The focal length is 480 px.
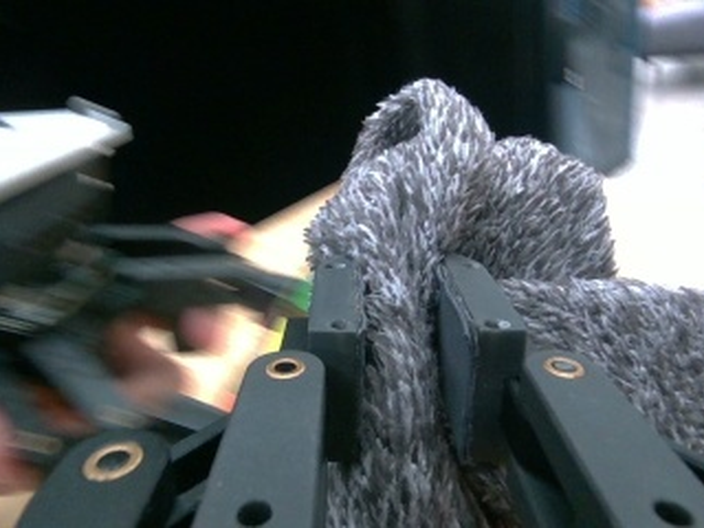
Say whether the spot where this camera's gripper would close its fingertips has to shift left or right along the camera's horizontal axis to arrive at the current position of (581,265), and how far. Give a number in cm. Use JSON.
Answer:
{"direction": "right", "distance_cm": 4.8}

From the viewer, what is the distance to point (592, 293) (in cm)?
10.5

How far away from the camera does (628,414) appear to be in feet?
0.197

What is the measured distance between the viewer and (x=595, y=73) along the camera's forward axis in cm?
162.5

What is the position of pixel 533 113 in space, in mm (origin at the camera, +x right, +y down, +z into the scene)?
(518, -430, 1353)

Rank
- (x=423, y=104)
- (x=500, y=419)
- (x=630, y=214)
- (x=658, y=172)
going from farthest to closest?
(x=658, y=172) > (x=630, y=214) > (x=423, y=104) > (x=500, y=419)

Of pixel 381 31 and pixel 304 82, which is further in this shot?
pixel 381 31

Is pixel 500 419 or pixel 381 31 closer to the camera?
pixel 500 419

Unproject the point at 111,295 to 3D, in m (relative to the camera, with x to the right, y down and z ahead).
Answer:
(-0.091, 0.012, 0.181)

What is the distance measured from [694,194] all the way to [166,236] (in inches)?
17.35

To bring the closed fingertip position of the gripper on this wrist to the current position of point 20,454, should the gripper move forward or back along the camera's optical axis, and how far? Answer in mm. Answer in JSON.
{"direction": "forward", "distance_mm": 22}

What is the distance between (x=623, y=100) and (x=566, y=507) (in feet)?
6.558

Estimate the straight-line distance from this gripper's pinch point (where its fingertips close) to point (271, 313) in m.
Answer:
0.087

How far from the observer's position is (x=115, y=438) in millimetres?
61

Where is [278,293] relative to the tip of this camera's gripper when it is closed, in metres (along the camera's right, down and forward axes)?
(-0.039, 0.005, 0.074)

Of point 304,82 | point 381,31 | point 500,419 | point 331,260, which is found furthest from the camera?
point 381,31

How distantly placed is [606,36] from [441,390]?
187.4cm

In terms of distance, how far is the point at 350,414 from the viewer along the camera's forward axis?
77mm

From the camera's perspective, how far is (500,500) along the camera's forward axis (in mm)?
87

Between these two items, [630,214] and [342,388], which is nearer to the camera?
[342,388]

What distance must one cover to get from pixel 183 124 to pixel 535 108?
952 mm

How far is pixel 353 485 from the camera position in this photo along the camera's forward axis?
0.082 m

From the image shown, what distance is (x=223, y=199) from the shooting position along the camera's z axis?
1.086 meters

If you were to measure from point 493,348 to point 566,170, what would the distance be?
0.223ft

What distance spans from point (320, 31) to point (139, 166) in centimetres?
60.2

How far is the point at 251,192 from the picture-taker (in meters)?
1.142

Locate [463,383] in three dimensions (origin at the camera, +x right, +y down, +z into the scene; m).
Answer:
(0.018, 0.020, 0.078)
